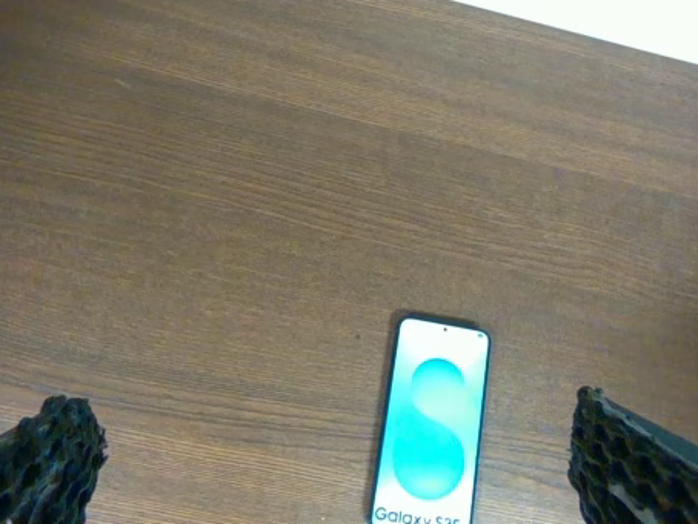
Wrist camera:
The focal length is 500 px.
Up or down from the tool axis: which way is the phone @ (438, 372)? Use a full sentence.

For pointing at the phone @ (438, 372), the required vertical shift in the gripper's frame is down.

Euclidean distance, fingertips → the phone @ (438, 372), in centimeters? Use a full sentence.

From the fingertips, the distance to the phone @ (438, 372) comes to 30.8 centimeters.

